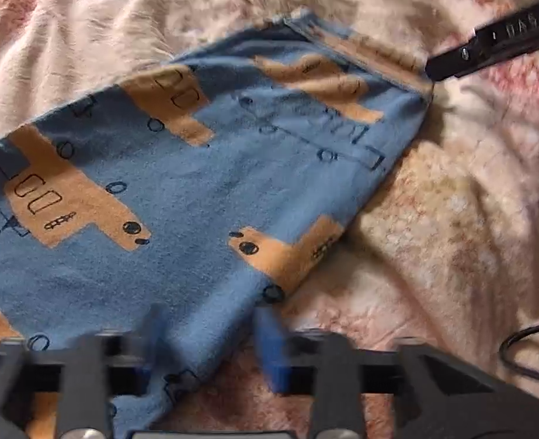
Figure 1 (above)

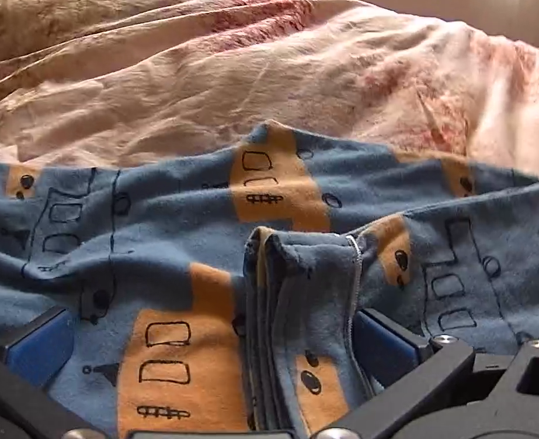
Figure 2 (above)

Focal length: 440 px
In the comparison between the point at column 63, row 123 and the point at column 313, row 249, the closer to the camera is the point at column 313, row 249.
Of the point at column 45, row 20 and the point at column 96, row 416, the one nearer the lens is the point at column 96, row 416.
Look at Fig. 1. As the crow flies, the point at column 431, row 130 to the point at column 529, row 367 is 0.160m.
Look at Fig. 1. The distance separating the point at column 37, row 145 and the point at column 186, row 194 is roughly 0.087m.
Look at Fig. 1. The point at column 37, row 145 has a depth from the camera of 0.205m.
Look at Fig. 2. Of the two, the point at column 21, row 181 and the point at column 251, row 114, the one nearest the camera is the point at column 21, row 181.
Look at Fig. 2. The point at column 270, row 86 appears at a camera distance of 0.270m.
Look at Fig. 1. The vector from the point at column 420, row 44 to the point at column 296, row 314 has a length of 0.270m.
